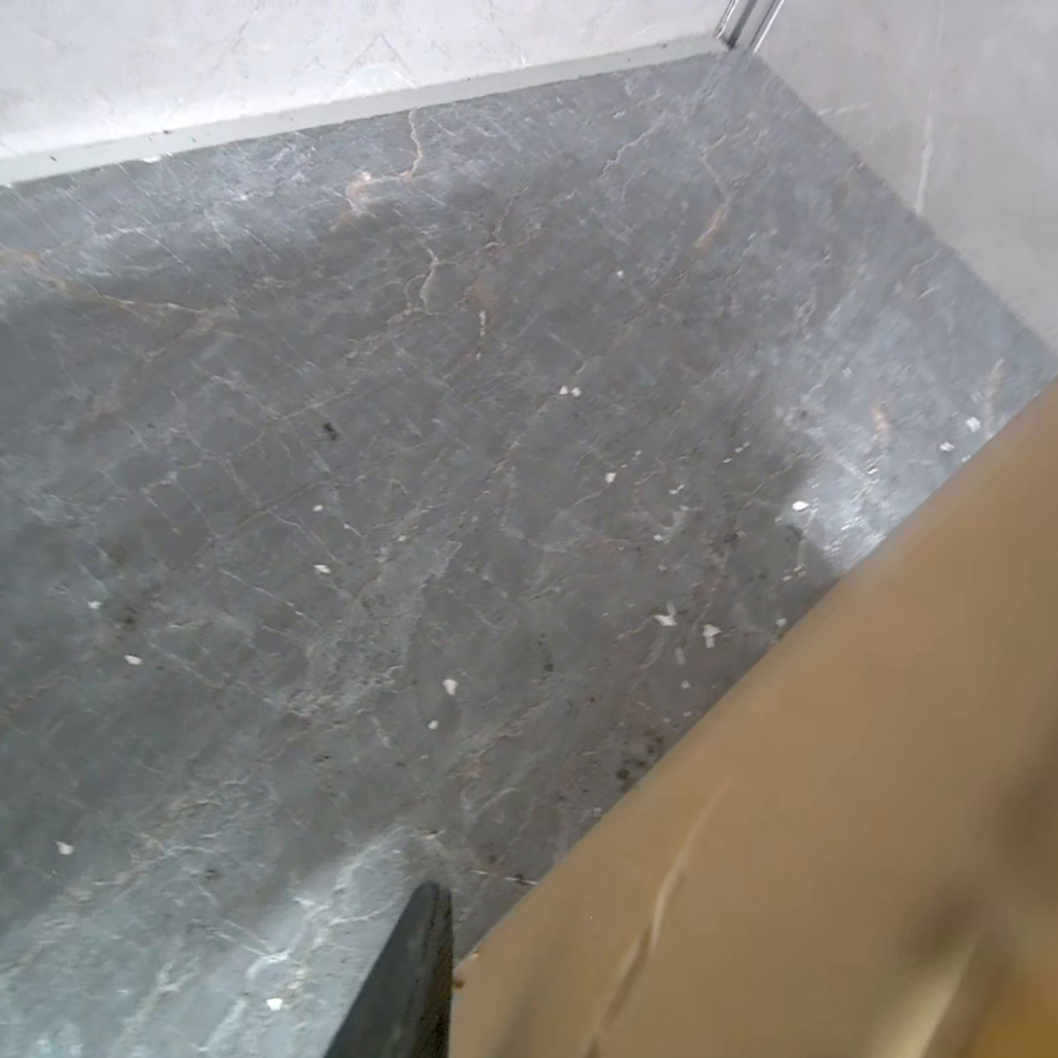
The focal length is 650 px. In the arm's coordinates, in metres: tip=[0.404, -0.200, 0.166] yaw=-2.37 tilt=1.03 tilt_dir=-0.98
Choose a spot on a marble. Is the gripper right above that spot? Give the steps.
Marble: at (204, 527)
Spot straight below the gripper: (393, 953)
Offset right in the picture ≈ -0.088 m
Offset up in the picture ≈ 0.137 m
Picture right, in the arm's axes = (cos(yaw), sin(yaw)) = (cos(-2.37), sin(-2.37)) = (-0.717, -0.697)
Picture up, in the arm's axes = (-sin(yaw), cos(yaw)) = (0.697, -0.717)
Move = offset right × picture right + offset up × picture up = -0.088 × (-0.717, -0.697) + 0.137 × (0.697, -0.717) = (0.159, -0.037) m
Target = tip + move = (0.404, -0.200) + (0.159, -0.037) = (0.563, -0.237) m
Distance to move = √(0.159² + (-0.037)²) = 0.163 m
Lined up (within 0.02 m)? 0.163 ≥ 0.02, so no
